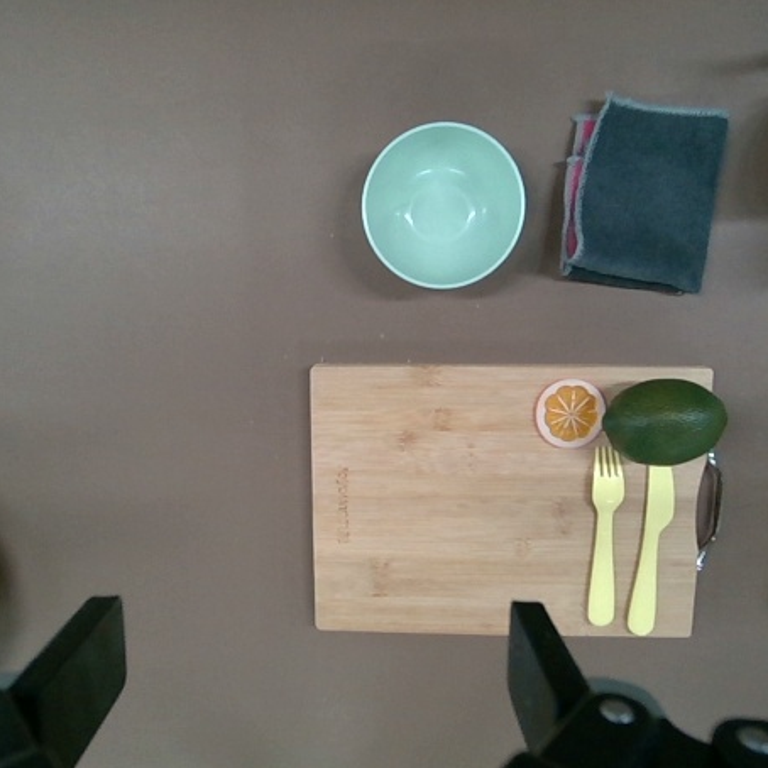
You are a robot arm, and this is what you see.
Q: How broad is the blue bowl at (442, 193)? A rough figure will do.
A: approximately 0.12 m
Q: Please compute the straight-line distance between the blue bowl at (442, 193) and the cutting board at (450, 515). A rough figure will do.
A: approximately 0.27 m
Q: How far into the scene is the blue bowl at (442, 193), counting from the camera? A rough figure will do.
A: approximately 0.53 m
